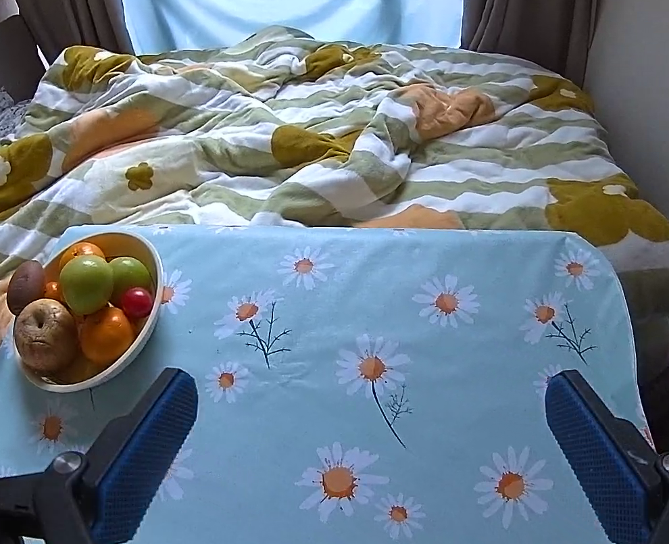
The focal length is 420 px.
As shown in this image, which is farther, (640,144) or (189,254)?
(640,144)

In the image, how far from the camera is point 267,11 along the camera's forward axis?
51.51 inches

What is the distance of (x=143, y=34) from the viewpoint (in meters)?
1.34

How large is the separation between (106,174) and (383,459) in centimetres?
80.3

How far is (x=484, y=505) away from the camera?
26.3 cm

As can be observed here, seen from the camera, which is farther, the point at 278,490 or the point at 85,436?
the point at 85,436

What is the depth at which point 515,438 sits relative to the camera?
11.55 inches

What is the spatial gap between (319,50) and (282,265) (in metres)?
0.95

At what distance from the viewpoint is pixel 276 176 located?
2.630 ft

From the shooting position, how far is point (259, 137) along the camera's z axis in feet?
2.65

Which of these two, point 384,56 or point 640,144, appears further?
point 384,56

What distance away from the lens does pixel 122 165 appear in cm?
79.7

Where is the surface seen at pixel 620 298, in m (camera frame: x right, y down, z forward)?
(0.277, 0.028, 0.335)

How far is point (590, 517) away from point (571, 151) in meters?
0.74

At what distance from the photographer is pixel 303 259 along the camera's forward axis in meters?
0.43

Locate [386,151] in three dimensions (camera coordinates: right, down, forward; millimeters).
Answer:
(95, -225, 751)

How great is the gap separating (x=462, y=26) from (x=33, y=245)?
56.93 inches
